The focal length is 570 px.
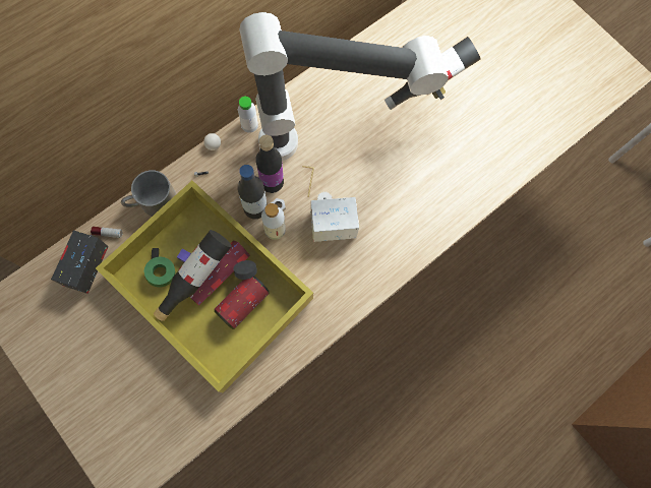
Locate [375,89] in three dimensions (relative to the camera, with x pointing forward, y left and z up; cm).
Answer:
(154.7, -13.6, 41.5)

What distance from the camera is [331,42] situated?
1080 mm

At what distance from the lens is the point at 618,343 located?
2.23 metres

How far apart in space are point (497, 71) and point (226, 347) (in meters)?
1.03

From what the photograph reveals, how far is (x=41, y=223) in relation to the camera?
1.88 metres

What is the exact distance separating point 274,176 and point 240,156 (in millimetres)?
171

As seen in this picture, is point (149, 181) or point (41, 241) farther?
point (41, 241)

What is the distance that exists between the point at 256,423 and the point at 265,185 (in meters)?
1.06

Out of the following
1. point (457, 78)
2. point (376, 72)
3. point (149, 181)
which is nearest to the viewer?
point (376, 72)

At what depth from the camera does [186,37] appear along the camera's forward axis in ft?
5.35

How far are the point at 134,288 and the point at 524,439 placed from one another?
1.53 metres

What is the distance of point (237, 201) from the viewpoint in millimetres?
1444

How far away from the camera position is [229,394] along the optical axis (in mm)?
1313

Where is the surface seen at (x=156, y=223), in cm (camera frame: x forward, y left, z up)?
(135.9, 40.1, 4.9)

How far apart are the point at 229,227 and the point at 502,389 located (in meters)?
1.31

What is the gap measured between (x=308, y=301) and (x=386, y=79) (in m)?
0.65

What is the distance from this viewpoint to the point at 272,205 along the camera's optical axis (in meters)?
1.29

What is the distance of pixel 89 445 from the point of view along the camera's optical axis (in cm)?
127.2

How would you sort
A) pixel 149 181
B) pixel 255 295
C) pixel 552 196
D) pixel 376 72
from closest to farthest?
1. pixel 376 72
2. pixel 255 295
3. pixel 149 181
4. pixel 552 196

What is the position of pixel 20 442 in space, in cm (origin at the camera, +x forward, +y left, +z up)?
(205.1, 108.8, -71.0)

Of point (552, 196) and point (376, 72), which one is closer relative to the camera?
point (376, 72)

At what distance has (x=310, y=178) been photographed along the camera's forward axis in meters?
1.47

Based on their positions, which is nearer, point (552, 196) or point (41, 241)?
point (41, 241)
